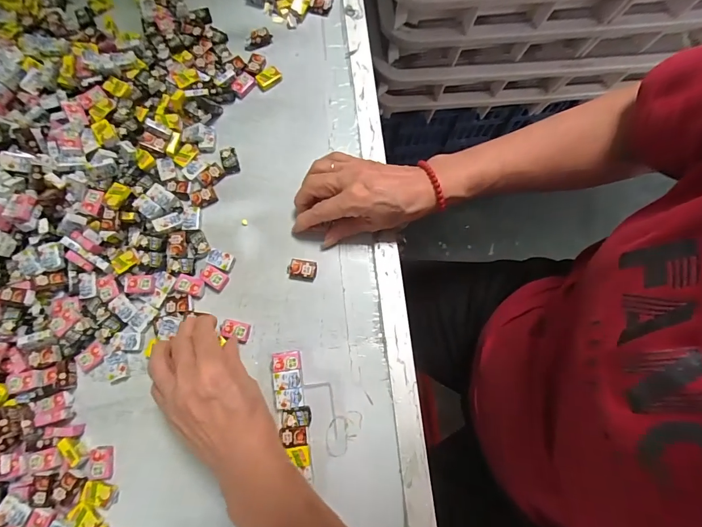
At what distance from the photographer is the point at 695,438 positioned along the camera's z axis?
0.18 m

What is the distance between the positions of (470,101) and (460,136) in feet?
0.63

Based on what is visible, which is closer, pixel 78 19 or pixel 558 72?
pixel 78 19

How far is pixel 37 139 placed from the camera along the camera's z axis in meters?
0.37

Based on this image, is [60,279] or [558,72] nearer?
[60,279]

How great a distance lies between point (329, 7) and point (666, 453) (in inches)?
20.53

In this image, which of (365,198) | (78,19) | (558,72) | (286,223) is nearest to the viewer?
(365,198)

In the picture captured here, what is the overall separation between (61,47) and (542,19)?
61.4 centimetres

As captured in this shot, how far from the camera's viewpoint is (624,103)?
31.9 centimetres

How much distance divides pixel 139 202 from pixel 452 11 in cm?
45.3

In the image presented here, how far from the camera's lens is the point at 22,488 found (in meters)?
0.30

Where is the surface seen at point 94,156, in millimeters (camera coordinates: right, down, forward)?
(-256, -106, 357)

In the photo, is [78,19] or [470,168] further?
[78,19]

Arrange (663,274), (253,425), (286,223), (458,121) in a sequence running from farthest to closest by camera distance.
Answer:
(458,121)
(286,223)
(253,425)
(663,274)

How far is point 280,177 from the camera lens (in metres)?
0.40

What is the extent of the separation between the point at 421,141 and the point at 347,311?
602 millimetres

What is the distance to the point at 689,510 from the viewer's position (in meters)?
0.18

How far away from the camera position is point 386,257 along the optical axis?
0.37 metres

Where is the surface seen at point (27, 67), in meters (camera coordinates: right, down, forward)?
(-0.354, -0.214, 0.392)

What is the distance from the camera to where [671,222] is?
0.22 metres

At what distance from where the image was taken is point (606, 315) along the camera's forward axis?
0.781 feet

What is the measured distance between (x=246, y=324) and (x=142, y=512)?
0.18 metres

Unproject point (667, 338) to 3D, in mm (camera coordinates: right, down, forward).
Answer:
(165, 40, 198)
